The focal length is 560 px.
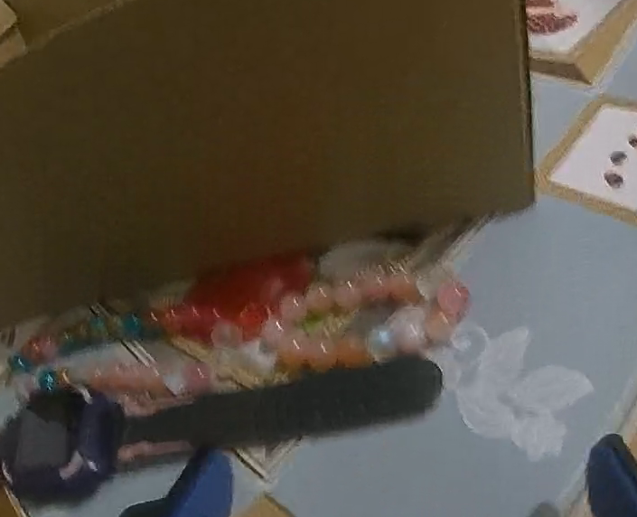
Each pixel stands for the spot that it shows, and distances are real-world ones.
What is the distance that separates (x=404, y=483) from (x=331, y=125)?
0.106 m

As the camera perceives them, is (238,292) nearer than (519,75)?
No

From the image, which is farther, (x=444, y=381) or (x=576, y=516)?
(x=444, y=381)

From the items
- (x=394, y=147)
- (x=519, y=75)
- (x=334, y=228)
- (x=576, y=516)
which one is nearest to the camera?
(x=576, y=516)

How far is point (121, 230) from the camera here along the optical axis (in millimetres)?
197

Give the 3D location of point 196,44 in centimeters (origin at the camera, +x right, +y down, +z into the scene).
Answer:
(-3.5, -5.9, 14.5)

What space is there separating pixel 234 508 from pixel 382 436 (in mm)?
49

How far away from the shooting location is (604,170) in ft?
0.614

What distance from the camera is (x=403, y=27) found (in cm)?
14.3

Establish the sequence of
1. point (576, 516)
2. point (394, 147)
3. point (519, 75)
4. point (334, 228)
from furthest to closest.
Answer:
point (334, 228) > point (394, 147) > point (519, 75) > point (576, 516)

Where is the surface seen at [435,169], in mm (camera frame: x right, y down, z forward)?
(37, -29, 177)

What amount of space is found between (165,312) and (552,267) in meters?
0.138

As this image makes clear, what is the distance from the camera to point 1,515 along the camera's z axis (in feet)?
0.569

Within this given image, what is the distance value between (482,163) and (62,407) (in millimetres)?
166

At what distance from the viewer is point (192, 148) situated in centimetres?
17.1

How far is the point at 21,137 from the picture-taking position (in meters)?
0.162

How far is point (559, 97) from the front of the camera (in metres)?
0.224

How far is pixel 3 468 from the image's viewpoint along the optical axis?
16.9cm

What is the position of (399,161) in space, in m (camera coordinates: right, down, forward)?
(0.026, -0.031, 0.175)

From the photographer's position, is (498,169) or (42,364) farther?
(42,364)

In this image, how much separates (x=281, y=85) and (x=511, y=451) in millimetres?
121

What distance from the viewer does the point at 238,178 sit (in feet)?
0.593

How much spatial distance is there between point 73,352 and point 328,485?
128 millimetres
